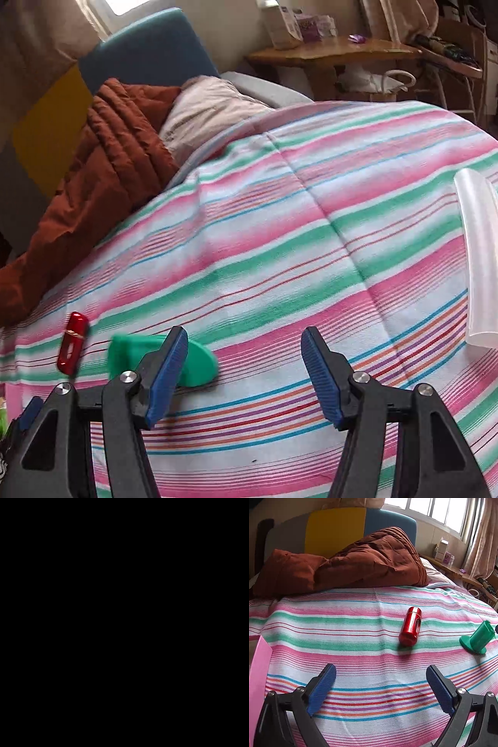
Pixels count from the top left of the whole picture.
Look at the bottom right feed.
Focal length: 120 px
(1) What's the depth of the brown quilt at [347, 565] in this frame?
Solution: 0.211m.
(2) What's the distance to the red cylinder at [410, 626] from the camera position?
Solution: 0.147m.
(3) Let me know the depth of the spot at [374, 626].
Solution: 0.168m.
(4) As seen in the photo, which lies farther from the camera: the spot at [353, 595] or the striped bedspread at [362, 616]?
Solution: The spot at [353, 595].
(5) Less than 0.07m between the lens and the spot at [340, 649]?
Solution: No.
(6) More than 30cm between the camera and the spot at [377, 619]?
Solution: No.
